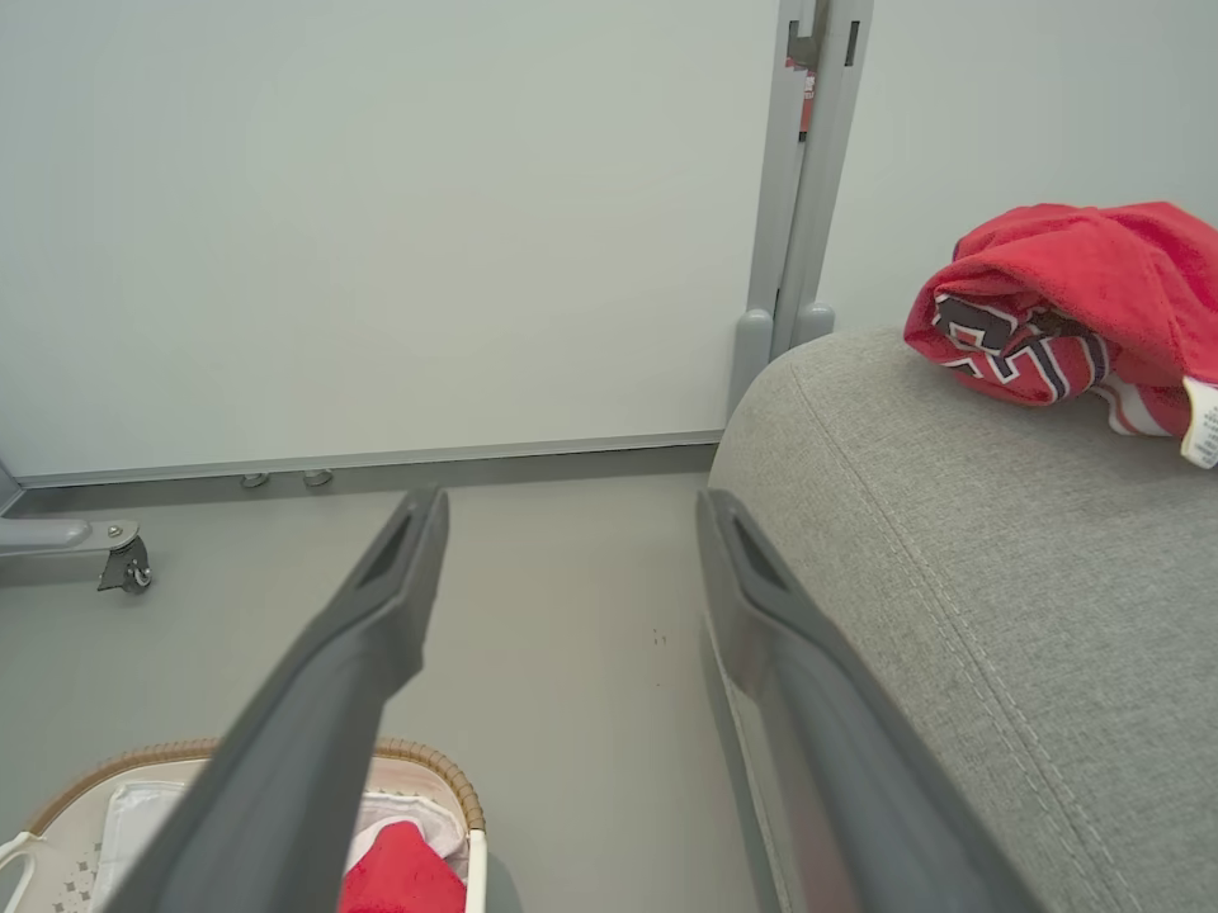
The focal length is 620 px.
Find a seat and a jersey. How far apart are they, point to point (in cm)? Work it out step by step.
Seat: pixel (1006, 594), depth ≈ 24.6 cm
Jersey: pixel (1106, 306), depth ≈ 24.6 cm
Offset across the image ≈ 12.6 cm
Depth offset = 24.6 - 24.6 = 0.0 cm
Total distance = √(offset across the image² + depth offset²) = √(12.6² + 0.0²) = 12.6 cm
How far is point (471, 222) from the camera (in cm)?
65.3
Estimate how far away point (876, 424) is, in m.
0.344
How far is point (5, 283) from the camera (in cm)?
68.6
